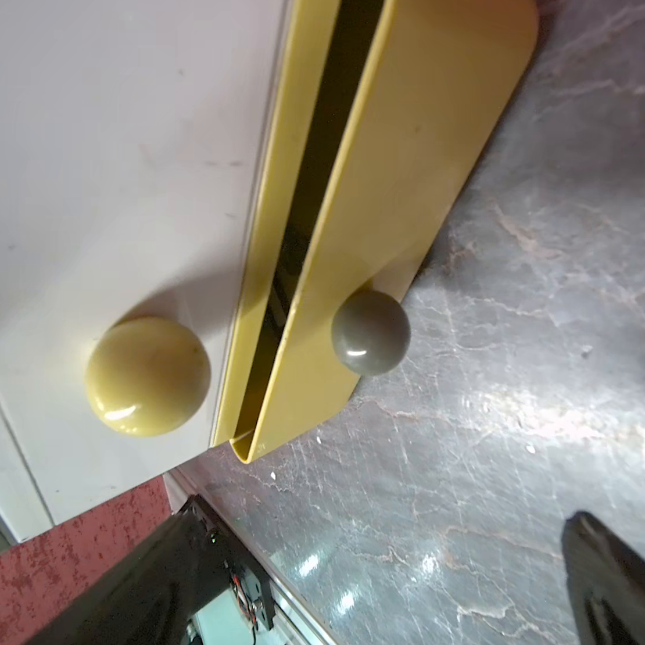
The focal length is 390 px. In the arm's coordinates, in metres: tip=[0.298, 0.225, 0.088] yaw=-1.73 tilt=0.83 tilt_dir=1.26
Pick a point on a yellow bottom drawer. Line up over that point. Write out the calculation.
Yellow bottom drawer: pixel (401, 173)
Where the gripper would land: (529, 411)
Offset right in the picture ≈ -0.028 m
Offset up in the picture ≈ 0.078 m
Picture right, in the arm's axes = (cos(yaw), sin(yaw)) = (cos(-1.73), sin(-1.73)) = (-0.159, -0.987)
Picture up, in the arm's axes = (-sin(yaw), cos(yaw)) = (0.987, -0.159)
Move = offset right × picture right + offset up × picture up = -0.028 × (-0.159, -0.987) + 0.078 × (0.987, -0.159) = (0.081, 0.015) m
Goal = tip + move = (0.298, 0.225) + (0.081, 0.015) = (0.379, 0.240) m
Distance to move = √(0.081² + 0.015²) = 0.082 m
Already lined up (within 0.02 m)? 0.082 ≥ 0.02, so no
